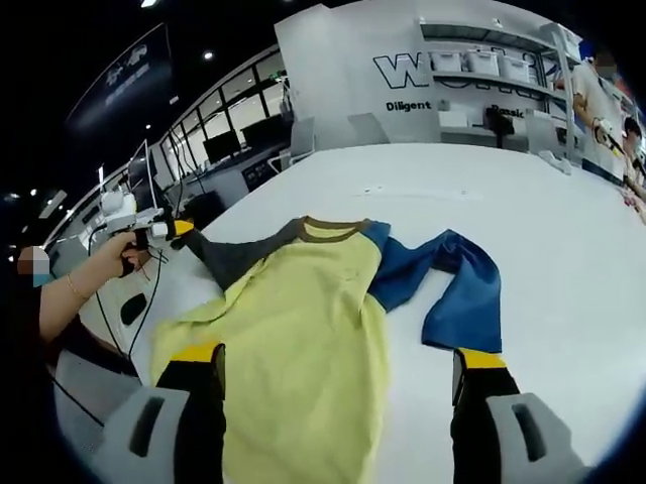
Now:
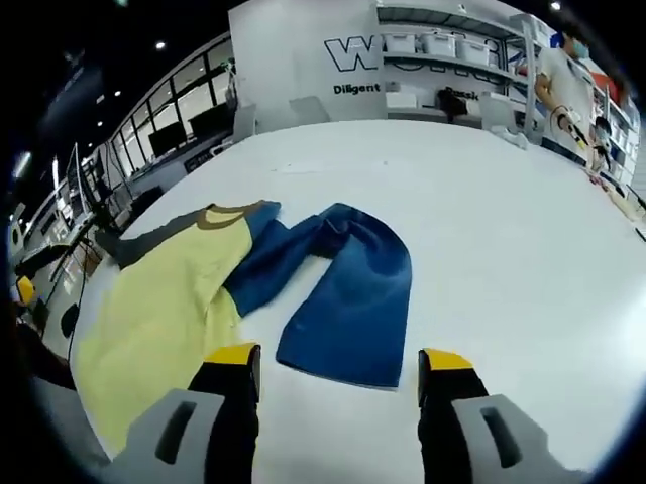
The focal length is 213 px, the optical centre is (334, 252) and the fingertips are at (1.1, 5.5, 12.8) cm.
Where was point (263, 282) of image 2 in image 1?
[399, 287]
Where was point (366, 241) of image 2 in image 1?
[469, 259]
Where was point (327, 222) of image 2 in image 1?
[442, 244]
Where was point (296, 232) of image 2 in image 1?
[422, 251]
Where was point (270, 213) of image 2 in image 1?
[384, 232]
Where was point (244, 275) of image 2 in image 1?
[379, 281]
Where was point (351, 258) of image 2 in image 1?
[468, 272]
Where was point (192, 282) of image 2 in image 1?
[333, 285]
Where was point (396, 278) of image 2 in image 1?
[493, 287]
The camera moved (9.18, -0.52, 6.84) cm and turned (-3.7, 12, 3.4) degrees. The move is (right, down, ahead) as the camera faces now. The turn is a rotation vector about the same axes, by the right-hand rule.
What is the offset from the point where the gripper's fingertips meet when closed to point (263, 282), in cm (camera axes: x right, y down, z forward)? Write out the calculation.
Same point in image 1: (399, 287)
Lens distortion: too large to triangulate
Estimated depth ≈ 18.3 cm
Right of the camera ≈ -6.4 cm
Down from the camera ≈ 2.7 cm
From the fingertips = (right, down, depth) - fingertips = (-6.4, 2.7, 18.3) - (1.1, 5.5, 12.8) = (-7.5, -2.8, 5.5) cm
Is that point where the fingertips would close? no
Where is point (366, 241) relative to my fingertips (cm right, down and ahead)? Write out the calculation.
Same point in image 1: (469, 259)
Lens distortion: too large to triangulate
Estimated depth ≈ 19.7 cm
Right of the camera = (x - centre x) × depth / focal length = (366 - 334) × 19.7 / 213 = 3.0 cm
Down from the camera = (y - centre y) × depth / focal length = (241 - 252) × 19.7 / 213 = -1.0 cm
From the fingertips = (right, down, depth) - fingertips = (3.0, -1.0, 19.7) - (1.1, 5.5, 12.8) = (1.9, -6.5, 6.9) cm
Is that point where the fingertips would close? no
